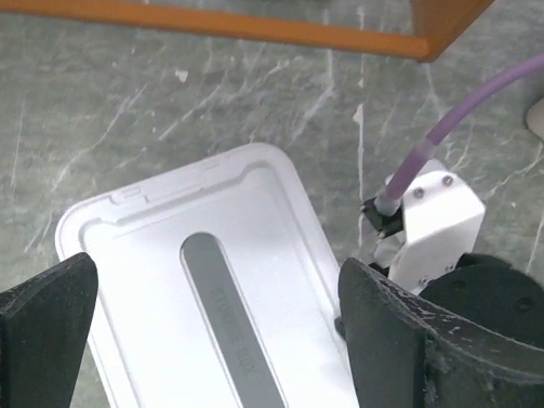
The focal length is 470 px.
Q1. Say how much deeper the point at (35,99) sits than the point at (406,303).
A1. The point at (35,99) is 30.0 cm farther back.

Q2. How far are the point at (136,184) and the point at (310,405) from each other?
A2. Roughly 23.8 cm in a straight line.

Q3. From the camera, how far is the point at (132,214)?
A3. About 38.8 cm from the camera.

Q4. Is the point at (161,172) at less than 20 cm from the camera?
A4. no

